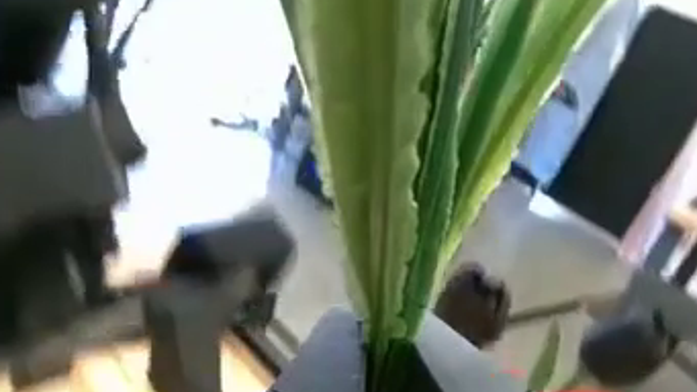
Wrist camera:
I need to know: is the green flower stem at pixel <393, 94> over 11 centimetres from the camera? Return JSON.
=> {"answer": false}
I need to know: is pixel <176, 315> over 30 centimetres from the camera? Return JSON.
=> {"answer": false}
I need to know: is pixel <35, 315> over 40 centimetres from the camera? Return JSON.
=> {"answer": false}
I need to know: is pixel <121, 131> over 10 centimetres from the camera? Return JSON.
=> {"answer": true}
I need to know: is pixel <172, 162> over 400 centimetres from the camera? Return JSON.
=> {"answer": false}
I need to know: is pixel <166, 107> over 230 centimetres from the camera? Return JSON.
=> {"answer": true}
